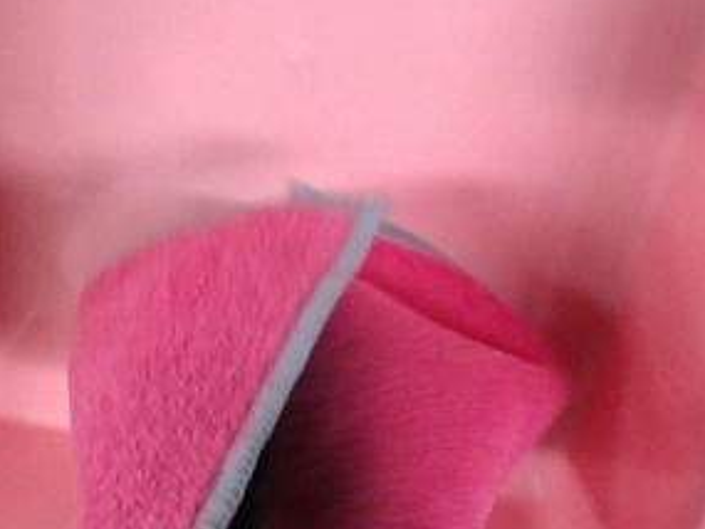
I'm wondering how far the cloth at (x=305, y=495) is from pixel (x=639, y=152).
A) 85 mm B) 157 mm
=> B) 157 mm
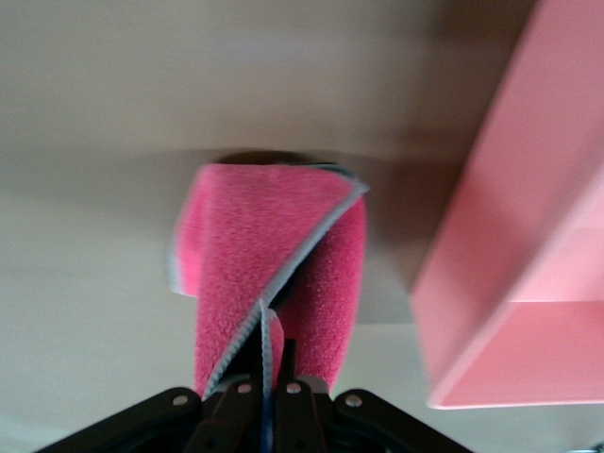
I'm wondering how far the cloth at (x=274, y=265) is from pixel (x=567, y=42).
A) 172 mm B) 85 mm
=> A) 172 mm
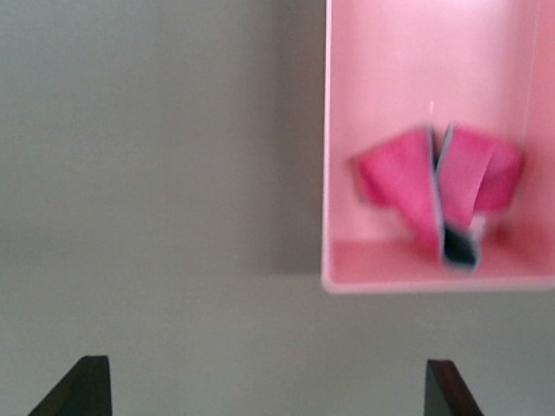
I'm wondering how far pixel (x=50, y=398) is from the cloth at (x=441, y=185).
A) 1024 mm B) 475 mm
=> B) 475 mm
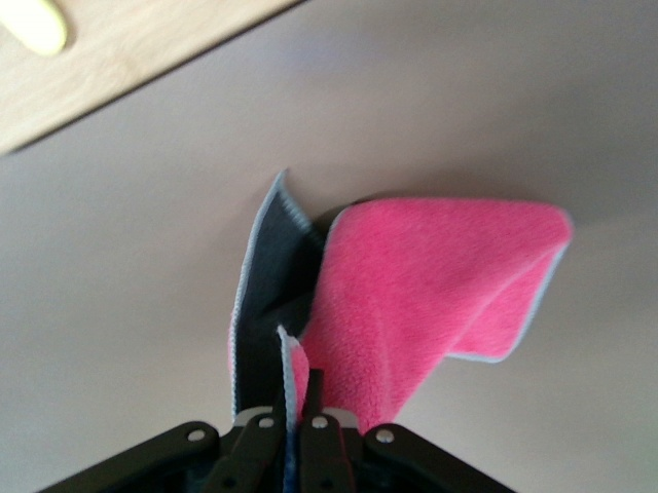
I'm wondering how far pixel (x=507, y=193) is from the cloth at (x=433, y=278).
A) 44 mm B) 71 mm
=> B) 71 mm
